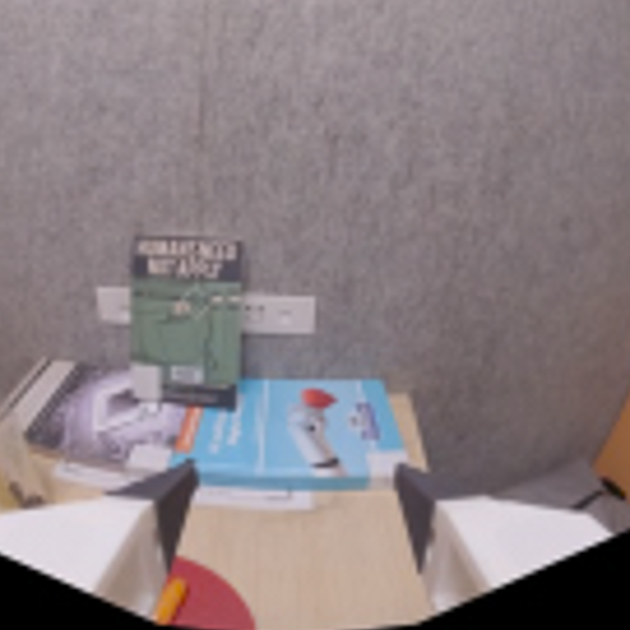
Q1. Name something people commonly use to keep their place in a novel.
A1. A bookmark

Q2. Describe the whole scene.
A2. Several books sit on a light wooden surface in front of a grey, felt-like wall, with one green and dark book standing upright. White wall outlets are partly hidden behind that book. In the foreground, two gripper fingers reach in, and part of a round red item with something orange on it is visible near the bottom.

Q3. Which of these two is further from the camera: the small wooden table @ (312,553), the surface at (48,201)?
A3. As for the small wooden table @ (312,553) and the surface at (48,201), the farther away is the surface at (48,201).

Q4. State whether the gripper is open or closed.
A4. Open

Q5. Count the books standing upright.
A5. One

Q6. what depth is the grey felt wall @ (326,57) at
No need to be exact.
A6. The distance between the camera and the grey felt wall @ (326,57) comes out to 399 millimetres.

